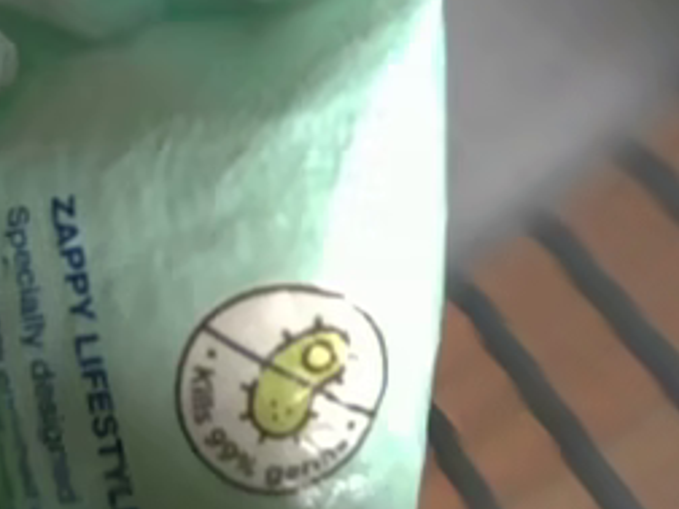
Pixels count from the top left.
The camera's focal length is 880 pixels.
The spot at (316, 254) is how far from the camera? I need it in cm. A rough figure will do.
About 6 centimetres
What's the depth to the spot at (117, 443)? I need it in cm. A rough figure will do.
About 6 centimetres
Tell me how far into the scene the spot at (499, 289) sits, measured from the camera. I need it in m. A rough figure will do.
About 0.30 metres
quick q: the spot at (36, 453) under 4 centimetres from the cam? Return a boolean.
False
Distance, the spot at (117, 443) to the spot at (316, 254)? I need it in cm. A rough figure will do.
About 2 centimetres
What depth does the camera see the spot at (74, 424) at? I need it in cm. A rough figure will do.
About 6 centimetres
